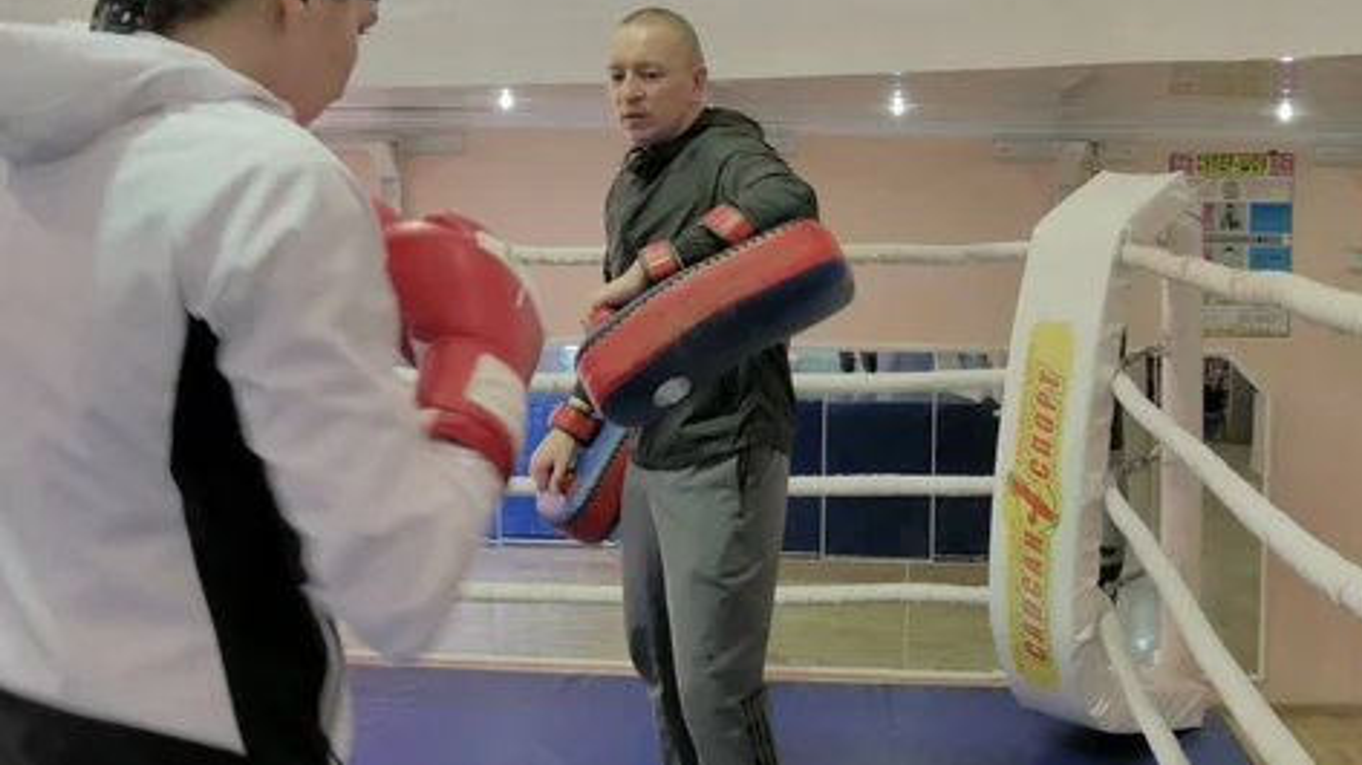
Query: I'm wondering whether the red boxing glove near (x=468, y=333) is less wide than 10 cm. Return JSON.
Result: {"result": false}
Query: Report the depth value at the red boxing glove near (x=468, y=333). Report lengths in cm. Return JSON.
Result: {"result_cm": 191}
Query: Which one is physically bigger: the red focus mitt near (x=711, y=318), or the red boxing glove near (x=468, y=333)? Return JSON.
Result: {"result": "red focus mitt"}
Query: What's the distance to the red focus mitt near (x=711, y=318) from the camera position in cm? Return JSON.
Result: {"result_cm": 266}
